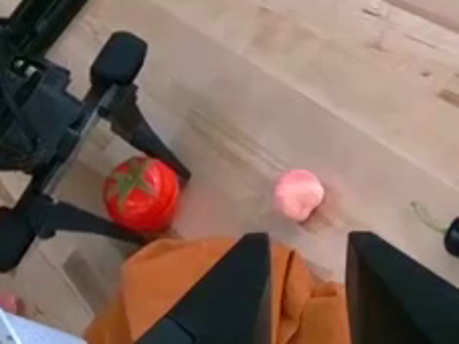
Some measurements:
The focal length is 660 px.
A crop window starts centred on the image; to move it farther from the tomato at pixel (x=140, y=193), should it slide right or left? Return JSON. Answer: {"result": "right"}
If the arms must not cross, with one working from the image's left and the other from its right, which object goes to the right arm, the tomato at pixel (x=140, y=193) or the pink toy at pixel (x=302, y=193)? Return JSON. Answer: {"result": "the pink toy"}
